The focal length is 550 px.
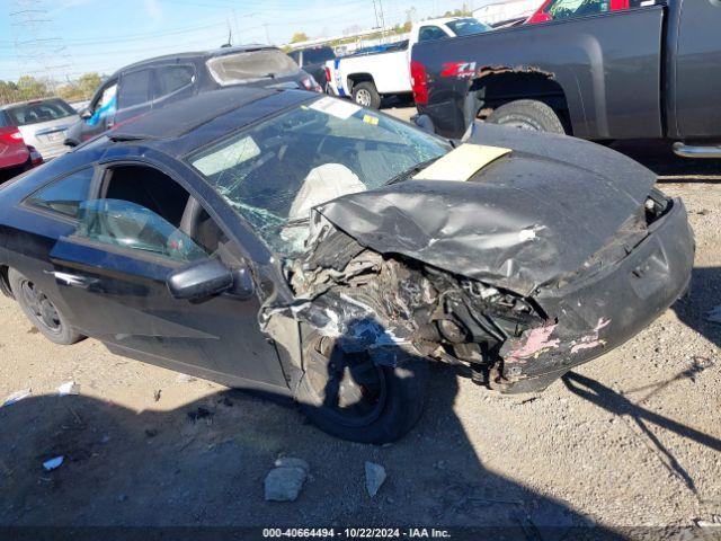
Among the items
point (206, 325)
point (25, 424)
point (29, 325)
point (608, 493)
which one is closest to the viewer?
point (608, 493)

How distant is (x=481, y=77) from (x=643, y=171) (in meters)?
2.80

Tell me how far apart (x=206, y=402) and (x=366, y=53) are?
11.1 metres

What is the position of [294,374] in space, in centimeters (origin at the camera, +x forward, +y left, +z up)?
(271, 33, -52)

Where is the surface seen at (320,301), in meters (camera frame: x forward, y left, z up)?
(2.41, 0.18, -0.14)

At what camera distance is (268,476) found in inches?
104

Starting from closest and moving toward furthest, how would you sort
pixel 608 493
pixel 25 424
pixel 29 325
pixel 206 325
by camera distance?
1. pixel 608 493
2. pixel 206 325
3. pixel 25 424
4. pixel 29 325

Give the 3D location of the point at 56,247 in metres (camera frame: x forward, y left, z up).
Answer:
(3.37, 1.87, 0.14)

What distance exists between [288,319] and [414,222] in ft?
2.35

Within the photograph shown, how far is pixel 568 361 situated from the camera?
7.33ft

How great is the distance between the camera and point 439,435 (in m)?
2.75

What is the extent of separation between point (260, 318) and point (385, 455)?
36.2 inches

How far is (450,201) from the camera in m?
2.40

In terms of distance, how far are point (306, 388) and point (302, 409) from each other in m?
0.16

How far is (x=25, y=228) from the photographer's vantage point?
3.60 m

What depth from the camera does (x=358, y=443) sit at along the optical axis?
278 cm

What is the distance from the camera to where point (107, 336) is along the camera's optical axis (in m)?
3.51

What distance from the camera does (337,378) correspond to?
2.76 meters

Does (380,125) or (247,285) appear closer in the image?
(247,285)

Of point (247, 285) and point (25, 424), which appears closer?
point (247, 285)

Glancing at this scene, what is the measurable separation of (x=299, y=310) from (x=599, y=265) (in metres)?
1.30

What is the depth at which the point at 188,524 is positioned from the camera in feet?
8.32
